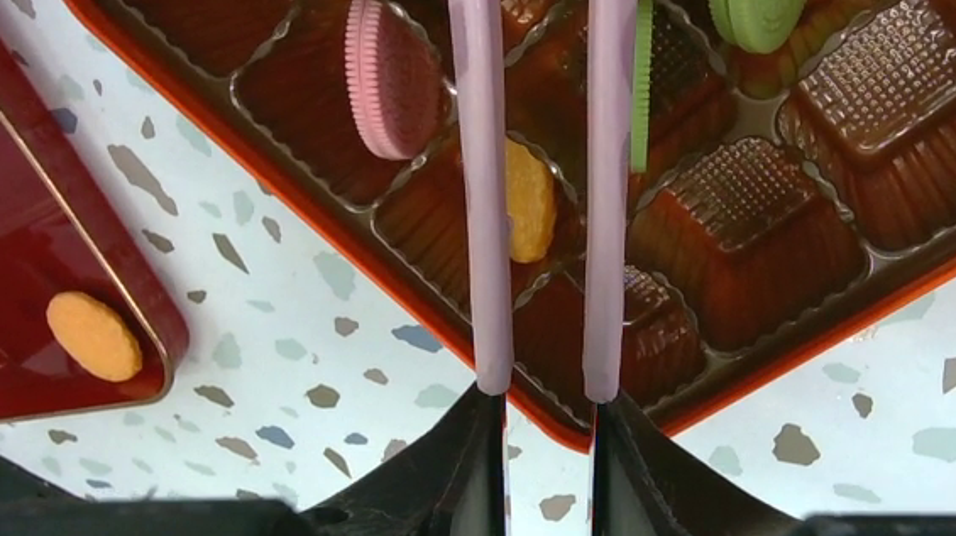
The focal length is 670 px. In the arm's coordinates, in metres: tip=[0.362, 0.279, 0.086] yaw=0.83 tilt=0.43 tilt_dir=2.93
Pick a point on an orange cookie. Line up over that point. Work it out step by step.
Orange cookie: pixel (92, 333)
Going straight down, the gripper lands at: (578, 316)
Error right in the image: about -0.213 m
Error up in the image: about -0.054 m
Image right, in the arm's axes = (cos(yaw), sin(yaw)) = (cos(0.83), sin(0.83)) = (0.675, 0.738)
Image up, in the arm's axes = (-sin(yaw), cos(yaw)) = (-0.738, 0.675)
Move = error right * image right + error up * image up = -0.213 * (0.675, 0.738) + (-0.054) * (-0.738, 0.675) = (-0.104, -0.194) m
Goal = tip + move = (0.362, 0.279) + (-0.104, -0.194) = (0.258, 0.085) m
Length of the move = sqrt((-0.104)^2 + (-0.194)^2) = 0.220 m
Lined up to begin with (within 0.02 m)? 0.220 >= 0.02, so no
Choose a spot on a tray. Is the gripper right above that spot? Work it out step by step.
Tray: pixel (840, 237)
Going straight down, the gripper lands at: (578, 316)
Error right in the image: about 0.060 m
Error up in the image: about 0.031 m
Image right, in the arm's axes = (cos(yaw), sin(yaw)) = (cos(0.83), sin(0.83)) = (0.675, 0.738)
Image up, in the arm's axes = (-sin(yaw), cos(yaw)) = (-0.738, 0.675)
Move = error right * image right + error up * image up = 0.060 * (0.675, 0.738) + 0.031 * (-0.738, 0.675) = (0.018, 0.065) m
Goal = tip + move = (0.362, 0.279) + (0.018, 0.065) = (0.380, 0.344) m
Length of the move = sqrt(0.018^2 + 0.065^2) = 0.067 m
Lined up (within 0.02 m)? 0.067 >= 0.02, so no
